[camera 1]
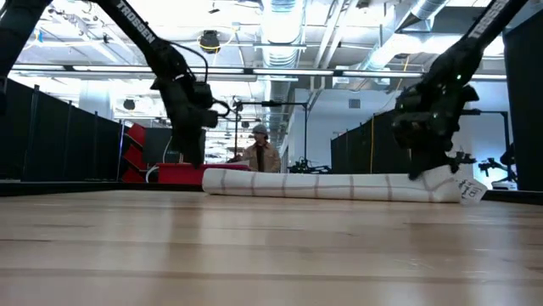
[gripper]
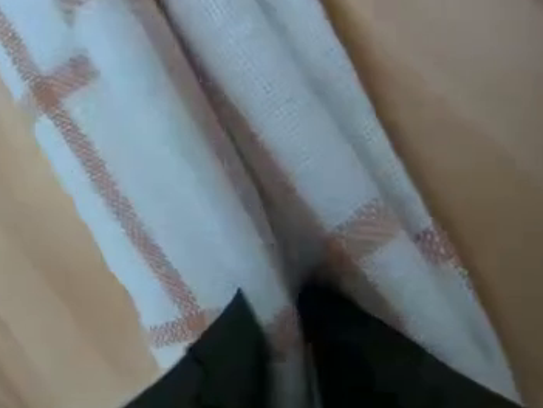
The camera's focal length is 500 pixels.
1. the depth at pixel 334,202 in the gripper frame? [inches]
3.8
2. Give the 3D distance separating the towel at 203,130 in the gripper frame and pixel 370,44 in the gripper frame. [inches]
1.4
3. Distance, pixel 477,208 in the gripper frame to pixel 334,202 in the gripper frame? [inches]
1.0
